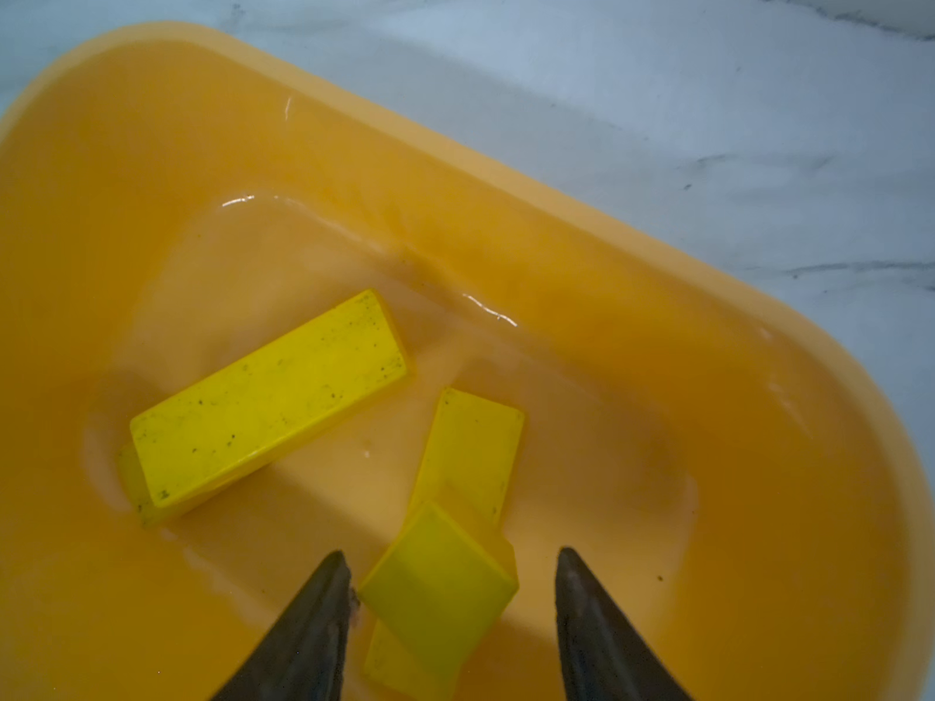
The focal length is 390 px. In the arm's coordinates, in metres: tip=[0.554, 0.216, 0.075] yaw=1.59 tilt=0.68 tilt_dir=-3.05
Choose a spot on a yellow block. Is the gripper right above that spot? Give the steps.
Yellow block: pixel (220, 429)
Spot straight below the gripper: (451, 563)
Error right in the image ≈ -0.075 m
Error up in the image ≈ 0.032 m
Image right, in the arm's axes = (cos(yaw), sin(yaw)) = (cos(1.59), sin(1.59)) = (-0.019, 1.000)
Image up, in the arm's axes = (-sin(yaw), cos(yaw)) = (-1.000, -0.019)
Move = error right × image right + error up × image up = -0.075 × (-0.019, 1.000) + 0.032 × (-1.000, -0.019) = (-0.031, -0.076) m
Goal = tip + move = (0.554, 0.216) + (-0.031, -0.076) = (0.523, 0.140) m
Distance to move = √((-0.031)² + (-0.076)²) = 0.082 m
Lined up (within 0.02 m)? 0.082 ≥ 0.02, so no
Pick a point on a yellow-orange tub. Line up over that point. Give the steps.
Yellow-orange tub: pixel (184, 195)
Spot straight below the gripper: (451, 563)
Error right in the image ≈ -0.106 m
Error up in the image ≈ 0.117 m
Image right, in the arm's axes = (cos(yaw), sin(yaw)) = (cos(1.59), sin(1.59)) = (-0.019, 1.000)
Image up, in the arm's axes = (-sin(yaw), cos(yaw)) = (-1.000, -0.019)
Move = error right × image right + error up × image up = -0.106 × (-0.019, 1.000) + 0.117 × (-1.000, -0.019) = (-0.115, -0.108) m
Goal = tip + move = (0.554, 0.216) + (-0.115, -0.108) = (0.439, 0.108) m
Distance to move = √((-0.115)² + (-0.108)²) = 0.158 m
Lined up to begin with (within 0.02 m)? 0.158 ≥ 0.02, so no
